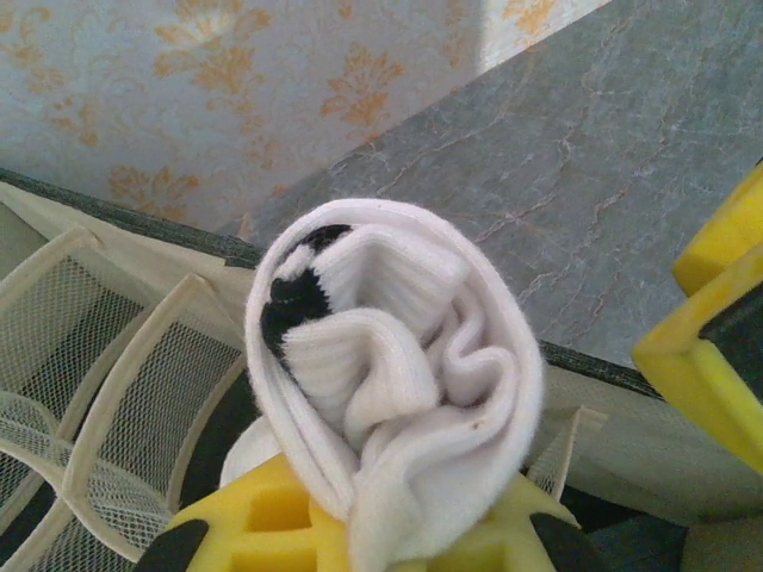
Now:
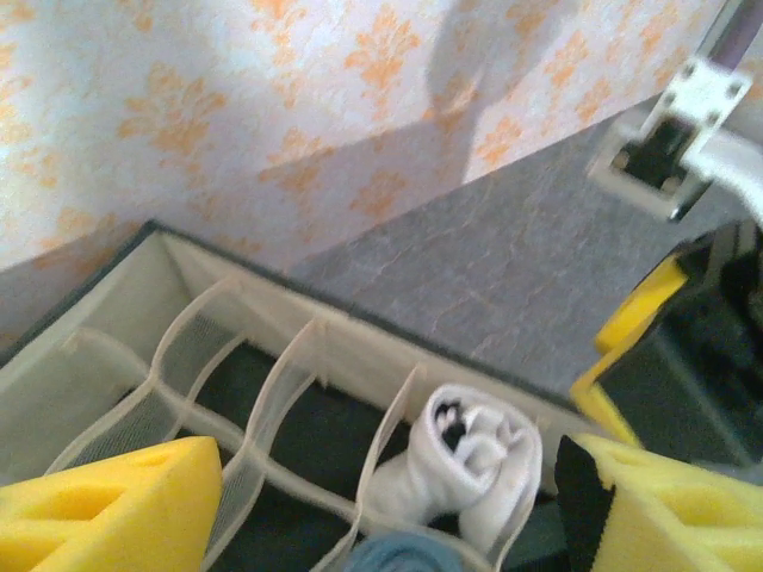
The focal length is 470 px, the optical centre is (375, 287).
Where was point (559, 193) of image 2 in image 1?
[634, 60]
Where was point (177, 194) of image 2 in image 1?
[19, 104]
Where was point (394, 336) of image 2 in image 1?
hidden
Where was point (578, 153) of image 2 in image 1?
[660, 2]
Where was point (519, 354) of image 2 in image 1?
[587, 299]
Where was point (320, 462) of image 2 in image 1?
hidden
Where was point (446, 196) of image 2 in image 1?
[467, 86]
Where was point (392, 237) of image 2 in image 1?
[392, 151]
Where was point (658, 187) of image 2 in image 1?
moved
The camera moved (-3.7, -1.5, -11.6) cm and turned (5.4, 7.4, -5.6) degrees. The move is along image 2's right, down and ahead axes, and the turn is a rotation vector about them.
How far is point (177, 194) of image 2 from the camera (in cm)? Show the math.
Match in image 1: (19, 104)
Lens distortion: small
Corrected for the turn = (19, 104) rotated by (-5.4, -7.4, 5.6) degrees = (-51, 97)
Shift in x = -51 - 177 = -228 px
Pixels from centre = -51 - 375 = -426 px
Depth = (focal length * move right - pixels from centre * move ahead) / shift = (470 * (-3.7) - (-426) * (-11.6)) / (-228) = (-1739 - 4941.6) / (-228) = -6680.6 / (-228) = 29.3 cm
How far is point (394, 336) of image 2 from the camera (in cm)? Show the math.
Match in image 1: hidden, so can't triangulate
Estimated depth: about 24.9 cm
